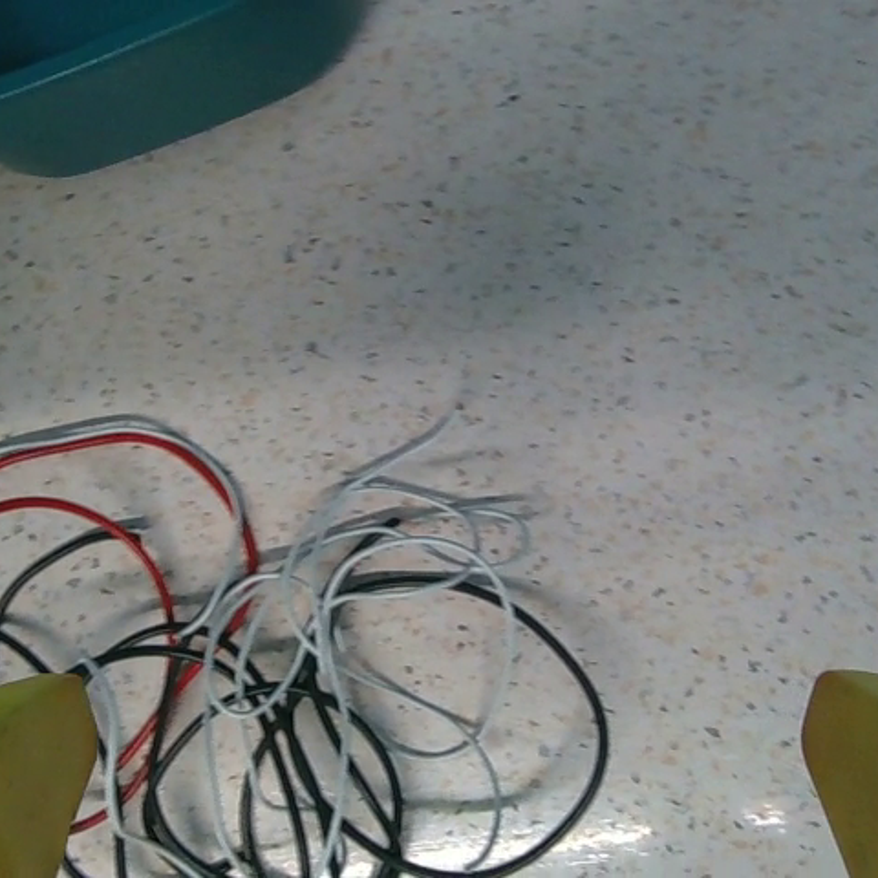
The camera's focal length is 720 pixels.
sideways offset of the teal bin seen at x=53, y=86 from fingertips (centimetres; positive means left) = +9.7
the teal bin seen at x=53, y=86 above/below tool axis (wrist cam) (centimetres; count down as positive) = -7.4
forward TCP travel left to the teal bin seen at x=53, y=86 (centimetres) = 12.8
